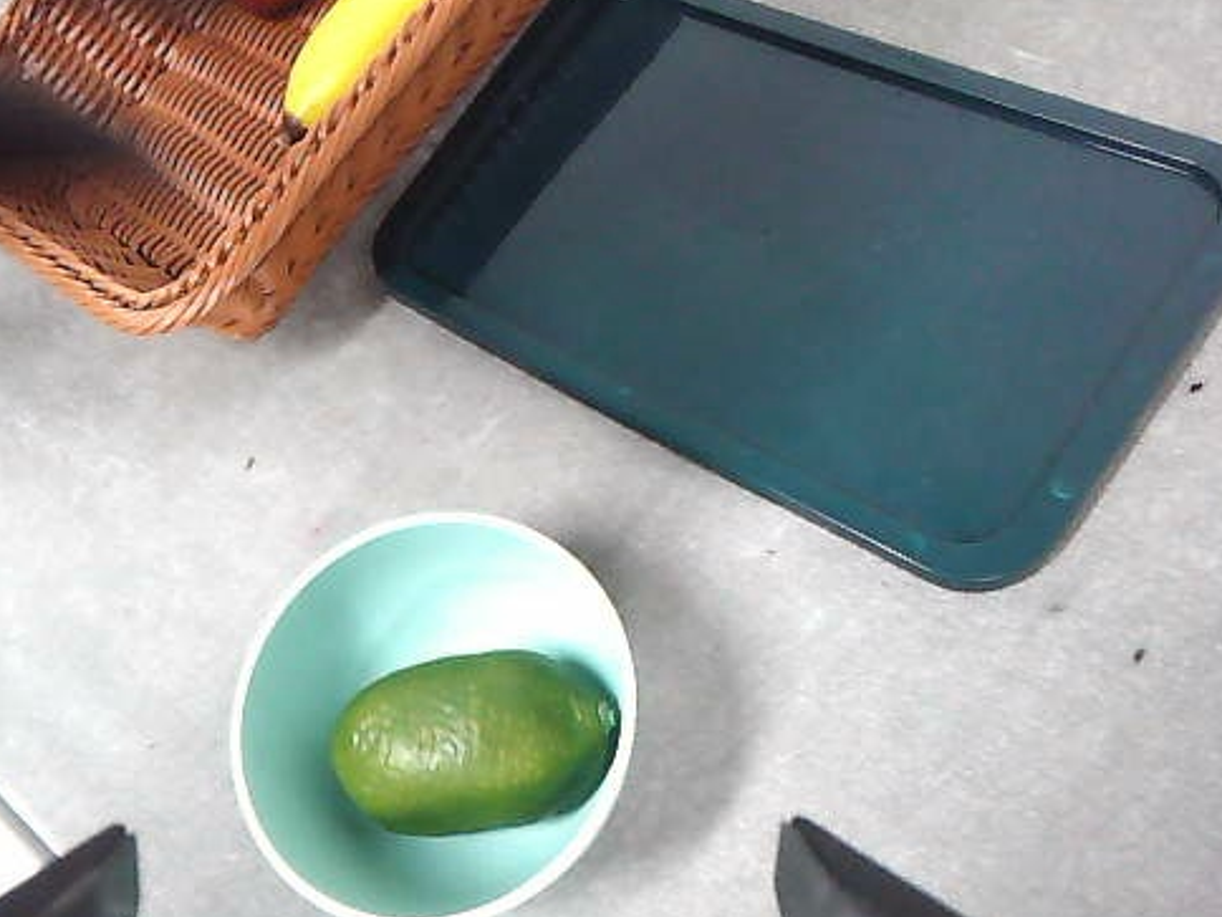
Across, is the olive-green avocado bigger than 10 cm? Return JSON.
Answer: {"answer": false}
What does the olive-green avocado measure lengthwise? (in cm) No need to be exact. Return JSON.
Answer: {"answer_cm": 8}
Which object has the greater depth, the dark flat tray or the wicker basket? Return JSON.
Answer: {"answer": "wicker basket"}
